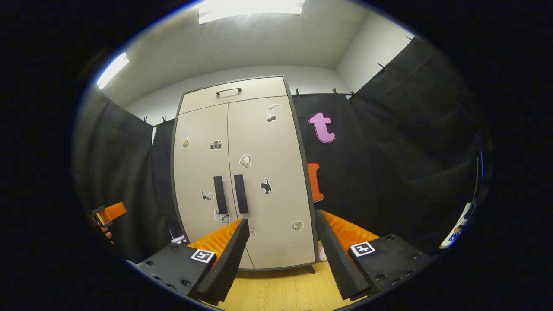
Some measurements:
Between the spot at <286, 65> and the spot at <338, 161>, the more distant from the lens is the spot at <286, 65>.
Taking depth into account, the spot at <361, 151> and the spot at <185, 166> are 102.7 centimetres apart.
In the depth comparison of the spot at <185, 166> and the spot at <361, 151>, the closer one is the spot at <185, 166>.
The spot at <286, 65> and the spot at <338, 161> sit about 189.9 centimetres from each other.
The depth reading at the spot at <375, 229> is 69.2 centimetres.
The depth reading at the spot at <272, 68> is 167.4 centimetres.
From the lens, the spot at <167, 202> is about 77.0 centimetres away.
